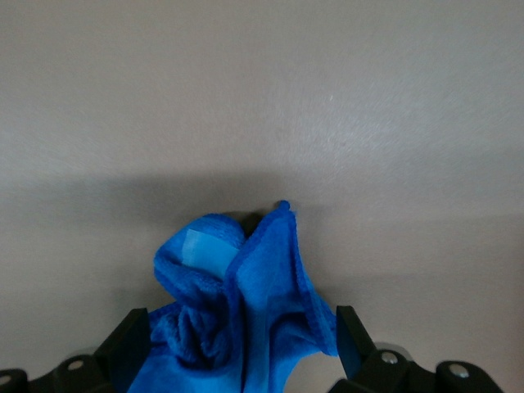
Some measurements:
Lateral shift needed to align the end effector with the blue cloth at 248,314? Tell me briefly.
0.3 centimeters right or so.
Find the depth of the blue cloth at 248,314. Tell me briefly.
The blue cloth at 248,314 sits about 14.6 centimeters away.
